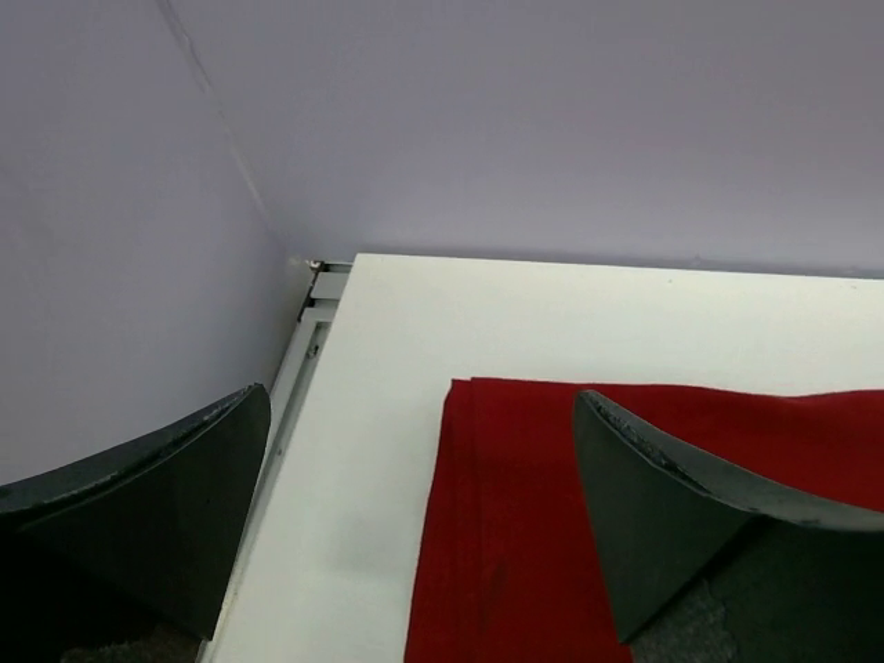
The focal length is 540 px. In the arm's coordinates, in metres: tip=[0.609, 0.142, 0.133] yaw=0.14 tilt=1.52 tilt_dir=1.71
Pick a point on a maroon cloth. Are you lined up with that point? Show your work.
Maroon cloth: pixel (507, 586)
Going straight down, the gripper lands at: (461, 525)
Error right in the picture ≈ 0.019 m
Error up in the picture ≈ -0.026 m
Picture right, in the arm's axes = (cos(yaw), sin(yaw)) = (cos(0.14), sin(0.14)) = (0.990, 0.140)
Picture up, in the arm's axes = (-sin(yaw), cos(yaw)) = (-0.140, 0.990)
Move = error right × picture right + error up × picture up = 0.019 × (0.990, 0.140) + (-0.026) × (-0.140, 0.990) = (0.022, -0.023) m
Goal = tip + move = (0.609, 0.142) + (0.022, -0.023) = (0.631, 0.119) m
Distance to move = √(0.022² + (-0.023)²) = 0.032 m
Lined up (within 0.02 m)? 0.032 ≥ 0.02, so no
